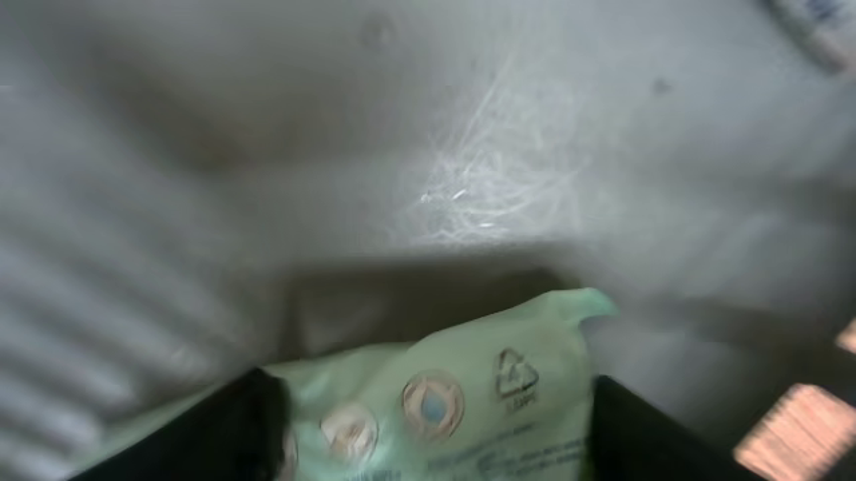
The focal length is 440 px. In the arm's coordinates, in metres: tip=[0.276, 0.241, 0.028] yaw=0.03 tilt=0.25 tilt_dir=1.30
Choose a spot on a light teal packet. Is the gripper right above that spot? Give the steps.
Light teal packet: pixel (459, 406)
Spot straight below the gripper: (425, 395)
Offset right in the picture ≈ 0.004 m
Offset up in the picture ≈ 0.009 m (measured parallel to the ground, though from here the point appears below the landing spot)
Picture right, in the arm's axes = (cos(yaw), sin(yaw)) = (cos(0.03), sin(0.03)) = (1.000, 0.030)
Picture up, in the arm's axes = (-sin(yaw), cos(yaw)) = (-0.030, 1.000)
Move = offset right · picture right + offset up · picture up = 0.004 · (1.000, 0.030) + 0.009 · (-0.030, 1.000) = (0.004, 0.009) m
New position = tip + move = (0.276, 0.241) + (0.004, 0.009) = (0.280, 0.250) m
Length of the move = √(0.004² + 0.009²) = 0.010 m
Lined up (within 0.02 m)? 0.010 < 0.02, so yes
